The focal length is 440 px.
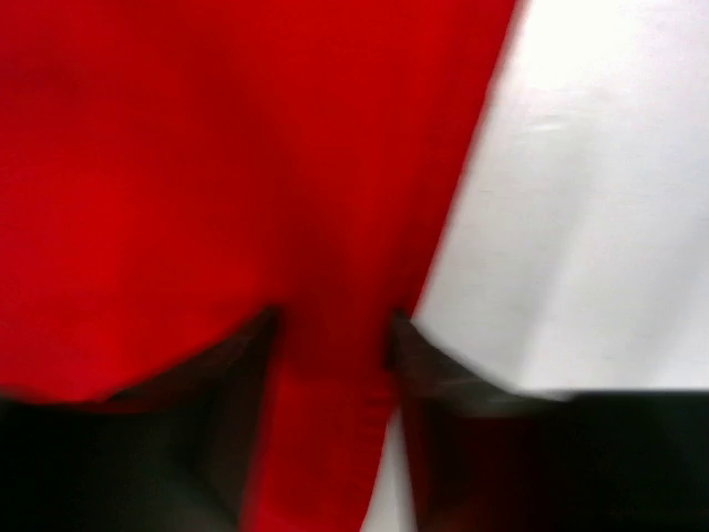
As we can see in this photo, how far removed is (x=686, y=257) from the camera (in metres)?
0.129

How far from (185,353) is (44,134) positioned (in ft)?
0.279

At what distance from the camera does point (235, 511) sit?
0.108 m

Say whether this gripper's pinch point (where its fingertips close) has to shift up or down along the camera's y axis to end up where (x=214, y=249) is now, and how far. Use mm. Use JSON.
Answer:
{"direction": "up", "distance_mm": 23}

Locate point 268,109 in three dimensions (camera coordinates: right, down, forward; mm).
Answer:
(-22, -46, 123)

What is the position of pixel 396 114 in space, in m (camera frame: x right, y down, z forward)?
(0.014, -0.043, 0.119)

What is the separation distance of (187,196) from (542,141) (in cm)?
10.7

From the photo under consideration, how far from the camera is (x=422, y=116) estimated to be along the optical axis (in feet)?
0.391

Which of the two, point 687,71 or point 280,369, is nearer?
point 687,71

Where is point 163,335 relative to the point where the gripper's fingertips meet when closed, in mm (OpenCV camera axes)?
(-62, 7, 9)

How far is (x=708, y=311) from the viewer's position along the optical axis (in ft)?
0.443

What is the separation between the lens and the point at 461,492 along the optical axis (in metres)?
0.065

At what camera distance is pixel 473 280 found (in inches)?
5.52

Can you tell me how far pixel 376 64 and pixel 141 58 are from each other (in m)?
0.066

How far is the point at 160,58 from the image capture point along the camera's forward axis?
12.0 centimetres

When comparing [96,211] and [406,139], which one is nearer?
[406,139]

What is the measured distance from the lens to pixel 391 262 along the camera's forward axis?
0.136 m

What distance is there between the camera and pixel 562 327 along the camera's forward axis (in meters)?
0.143

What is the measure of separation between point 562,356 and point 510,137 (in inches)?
3.01

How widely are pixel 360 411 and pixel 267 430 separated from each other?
0.038 m

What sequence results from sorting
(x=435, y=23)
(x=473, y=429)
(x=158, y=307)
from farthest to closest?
(x=158, y=307) > (x=435, y=23) > (x=473, y=429)

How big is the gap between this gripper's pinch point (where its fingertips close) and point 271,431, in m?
0.054

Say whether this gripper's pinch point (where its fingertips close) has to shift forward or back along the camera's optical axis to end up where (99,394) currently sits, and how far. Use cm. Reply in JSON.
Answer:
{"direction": "forward", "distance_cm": 2.3}

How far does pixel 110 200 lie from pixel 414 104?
10.0 centimetres

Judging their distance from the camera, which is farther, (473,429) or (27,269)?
(27,269)

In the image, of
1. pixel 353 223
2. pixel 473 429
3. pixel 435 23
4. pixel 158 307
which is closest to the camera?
pixel 473 429

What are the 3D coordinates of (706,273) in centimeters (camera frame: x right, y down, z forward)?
(10.9, 0.1, 13.0)
